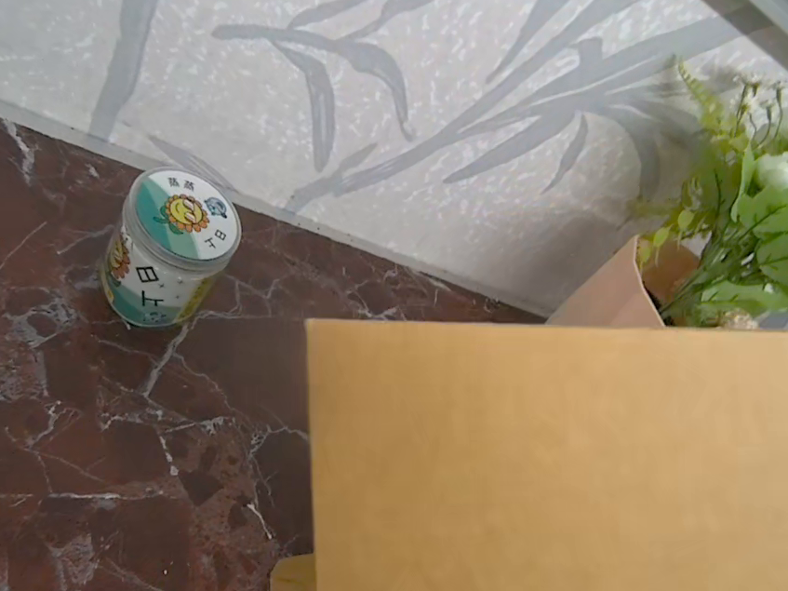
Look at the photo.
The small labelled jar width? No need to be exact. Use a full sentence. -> The small labelled jar measures 8 cm across.
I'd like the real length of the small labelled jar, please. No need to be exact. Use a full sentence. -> The estimate for the length of the small labelled jar is 11 cm.
